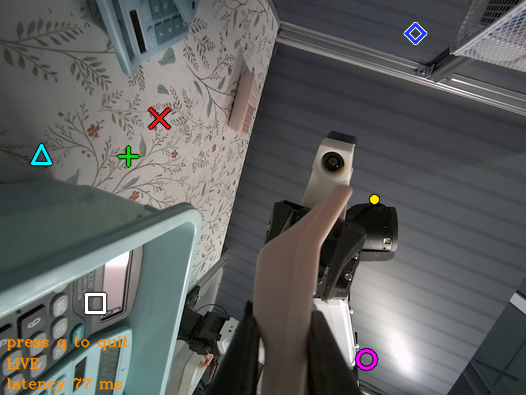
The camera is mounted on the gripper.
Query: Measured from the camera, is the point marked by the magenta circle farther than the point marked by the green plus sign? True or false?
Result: true
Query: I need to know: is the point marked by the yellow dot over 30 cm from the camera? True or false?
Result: true
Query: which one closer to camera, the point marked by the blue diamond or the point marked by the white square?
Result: the point marked by the white square
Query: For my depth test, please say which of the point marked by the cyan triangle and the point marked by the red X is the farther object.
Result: the point marked by the red X
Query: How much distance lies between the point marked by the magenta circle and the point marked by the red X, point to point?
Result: 97.2 cm
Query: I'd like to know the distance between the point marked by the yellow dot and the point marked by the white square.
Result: 70.0 cm
